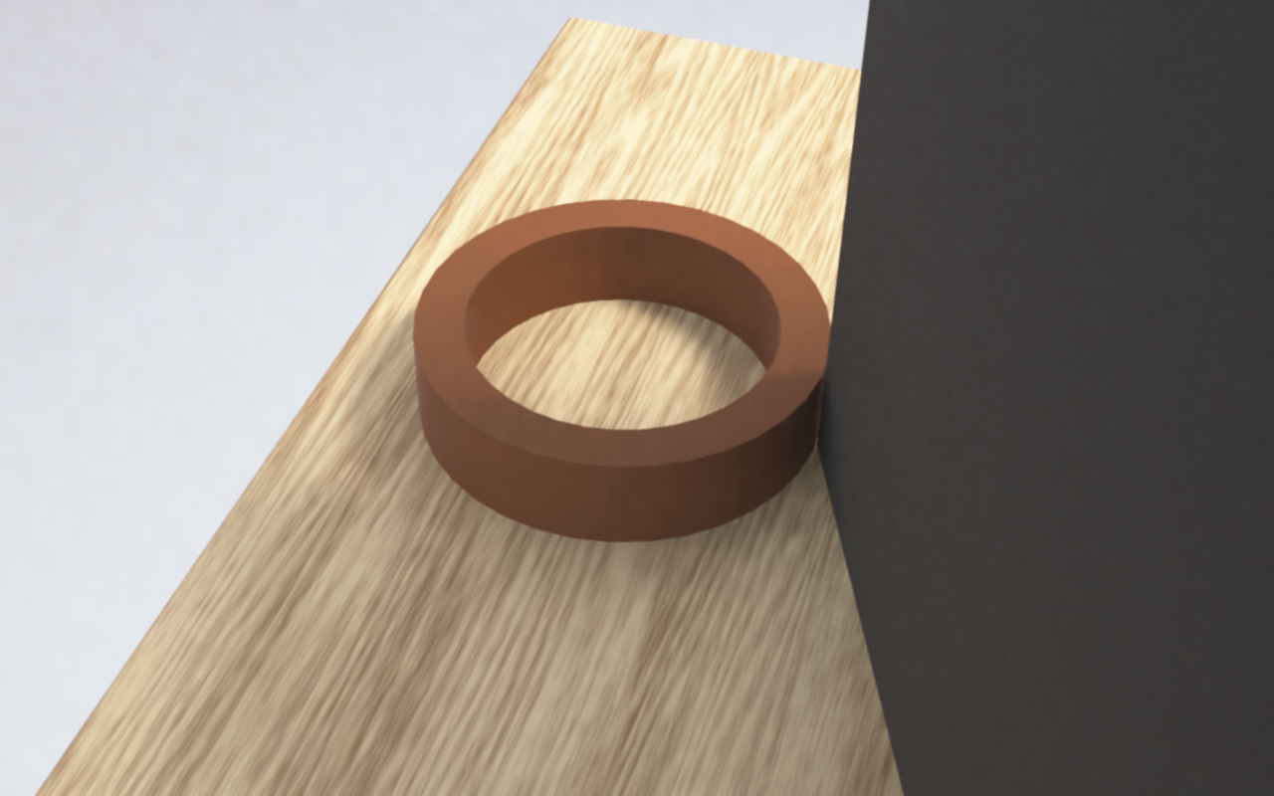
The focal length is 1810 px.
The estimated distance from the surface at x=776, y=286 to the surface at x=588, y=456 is 7.6 cm.
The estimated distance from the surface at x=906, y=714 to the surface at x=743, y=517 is 7.7 cm.
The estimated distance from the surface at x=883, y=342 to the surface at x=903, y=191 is 3.6 cm.
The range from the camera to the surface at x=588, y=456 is 39.7 cm.
